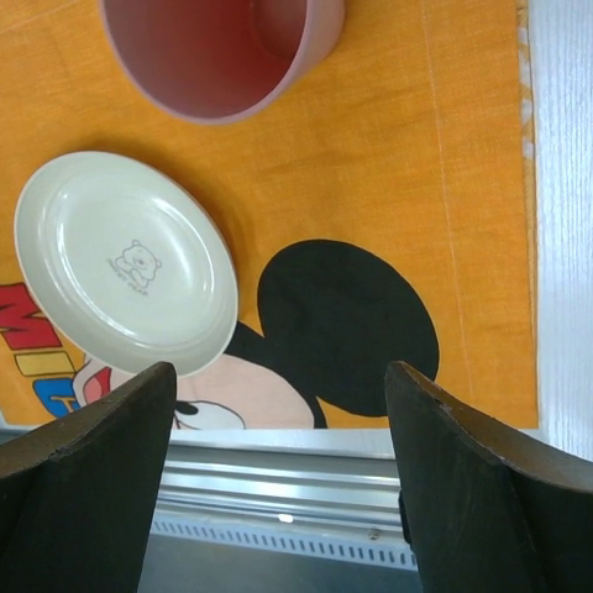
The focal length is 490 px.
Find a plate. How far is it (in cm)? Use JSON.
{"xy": [125, 262], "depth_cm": 40.3}
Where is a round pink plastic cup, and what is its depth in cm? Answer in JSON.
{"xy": [213, 61], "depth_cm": 24.1}
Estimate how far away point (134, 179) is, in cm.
35.1
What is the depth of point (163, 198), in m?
0.356
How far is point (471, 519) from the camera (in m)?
0.080
